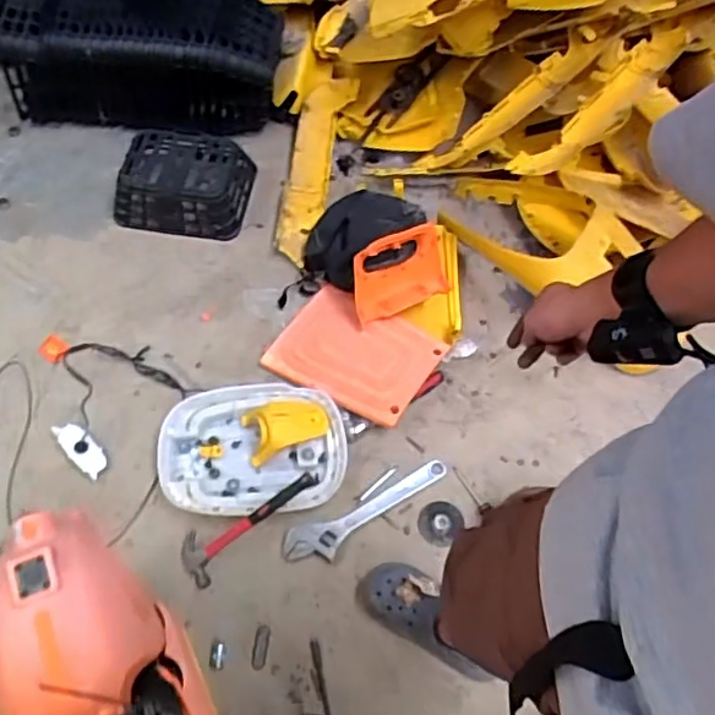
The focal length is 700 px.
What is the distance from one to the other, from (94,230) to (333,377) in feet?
2.37

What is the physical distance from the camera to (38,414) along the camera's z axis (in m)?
1.39

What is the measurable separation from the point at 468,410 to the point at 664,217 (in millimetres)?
674

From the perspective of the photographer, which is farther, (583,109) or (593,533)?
(583,109)

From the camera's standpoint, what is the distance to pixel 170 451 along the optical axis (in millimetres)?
1342

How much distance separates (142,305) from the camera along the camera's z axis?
1.54 m

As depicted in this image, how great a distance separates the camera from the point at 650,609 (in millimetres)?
395

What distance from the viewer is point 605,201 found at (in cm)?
173.0

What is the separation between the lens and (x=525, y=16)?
5.367 ft

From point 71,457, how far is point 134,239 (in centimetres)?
55.1

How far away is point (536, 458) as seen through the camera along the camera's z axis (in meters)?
1.39

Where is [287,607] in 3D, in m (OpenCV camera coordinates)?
(-0.125, 0.443, 1.233)

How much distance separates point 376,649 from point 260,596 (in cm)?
22.3

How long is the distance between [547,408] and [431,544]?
39.1 centimetres

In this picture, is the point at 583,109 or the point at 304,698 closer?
the point at 304,698

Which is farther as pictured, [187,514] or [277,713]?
[187,514]

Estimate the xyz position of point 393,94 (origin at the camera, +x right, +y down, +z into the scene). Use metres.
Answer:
(0.098, -0.713, 1.889)

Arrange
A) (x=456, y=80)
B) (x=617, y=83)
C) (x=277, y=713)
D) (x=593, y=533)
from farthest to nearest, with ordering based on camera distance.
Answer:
(x=456, y=80) → (x=617, y=83) → (x=277, y=713) → (x=593, y=533)

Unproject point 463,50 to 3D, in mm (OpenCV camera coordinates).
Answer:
(264, -764, 1735)

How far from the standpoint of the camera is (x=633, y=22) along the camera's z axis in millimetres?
1645

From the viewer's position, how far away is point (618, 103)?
1.63 m

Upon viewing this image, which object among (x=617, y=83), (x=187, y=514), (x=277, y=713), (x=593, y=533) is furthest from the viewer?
(x=617, y=83)

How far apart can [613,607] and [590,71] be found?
153.4 cm
